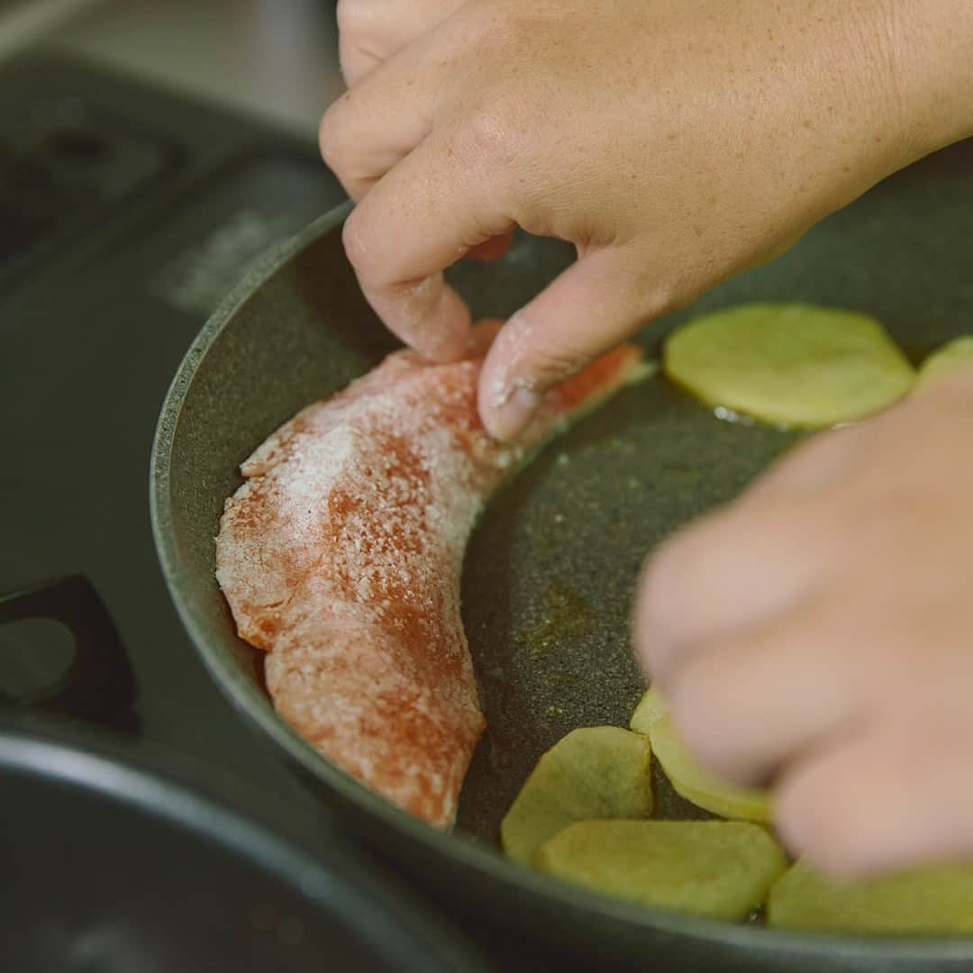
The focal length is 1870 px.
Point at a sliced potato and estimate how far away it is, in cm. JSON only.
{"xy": [790, 364], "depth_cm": 53.6}
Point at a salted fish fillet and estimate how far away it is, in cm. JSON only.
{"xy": [379, 567], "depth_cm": 44.7}
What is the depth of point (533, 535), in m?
0.496
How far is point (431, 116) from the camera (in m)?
0.443
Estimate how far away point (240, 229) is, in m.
0.634
